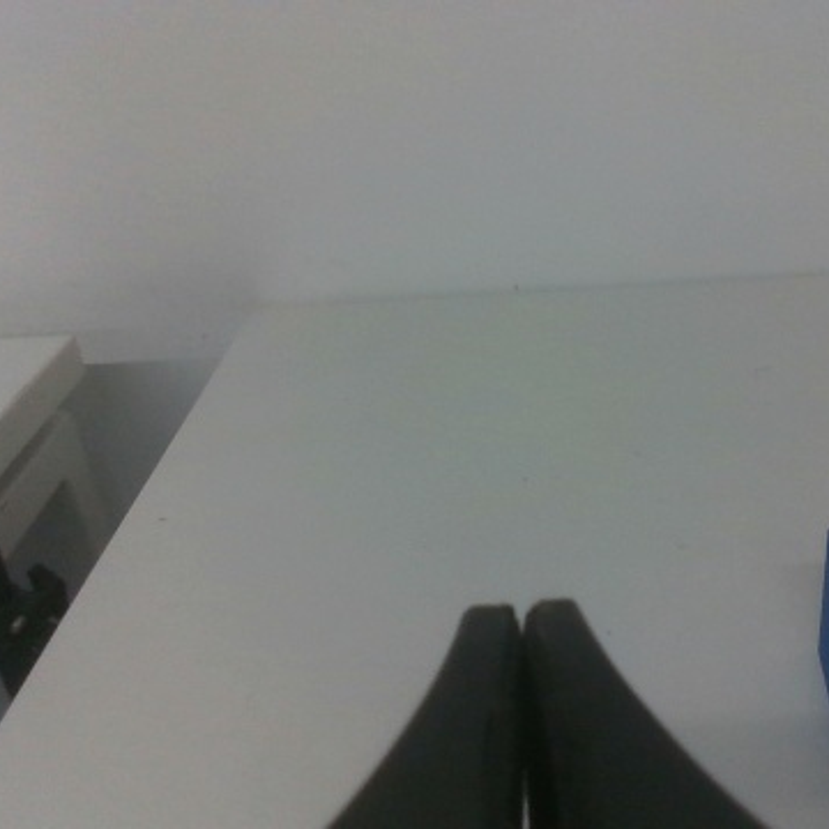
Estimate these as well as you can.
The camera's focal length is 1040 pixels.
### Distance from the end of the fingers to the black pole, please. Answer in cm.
41.5

